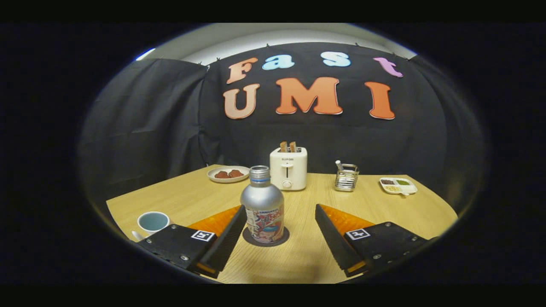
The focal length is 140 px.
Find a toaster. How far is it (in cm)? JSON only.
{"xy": [288, 168], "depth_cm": 48.8}
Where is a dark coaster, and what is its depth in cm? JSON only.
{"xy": [285, 235], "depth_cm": 26.5}
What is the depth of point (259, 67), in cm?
69.6
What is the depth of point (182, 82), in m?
0.663
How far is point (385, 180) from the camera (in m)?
0.468
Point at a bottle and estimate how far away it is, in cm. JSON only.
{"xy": [262, 204], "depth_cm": 19.5}
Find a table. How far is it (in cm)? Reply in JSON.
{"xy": [315, 200], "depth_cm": 43.3}
